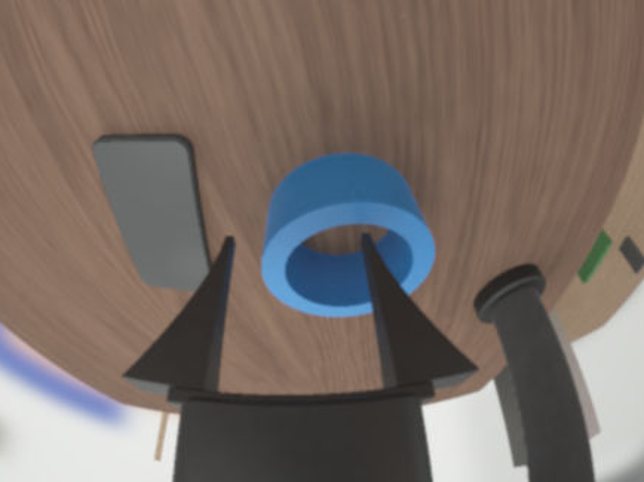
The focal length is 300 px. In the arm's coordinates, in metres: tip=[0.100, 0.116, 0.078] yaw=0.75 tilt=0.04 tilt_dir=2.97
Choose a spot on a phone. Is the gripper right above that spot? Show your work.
Phone: pixel (156, 205)
Going straight down, the gripper lands at: (297, 228)
Error right in the image ≈ -0.098 m
Error up in the image ≈ -0.015 m, after correcting for the viewing angle (in raw pixels, the point is above the landing spot)
Image right, in the arm's axes = (cos(yaw), sin(yaw)) = (cos(0.75), sin(0.75)) = (0.732, 0.682)
Image up, in the arm's axes = (-sin(yaw), cos(yaw)) = (-0.682, 0.732)
Move = error right × image right + error up × image up = -0.098 × (0.732, 0.682) + (-0.015) × (-0.682, 0.732) = (-0.062, -0.078) m
Target = tip + move = (0.100, 0.116) + (-0.062, -0.078) = (0.038, 0.038) m
Distance to move = √((-0.062)² + (-0.078)²) = 0.100 m
Lined up (within 0.02 m)? 0.100 ≥ 0.02, so no
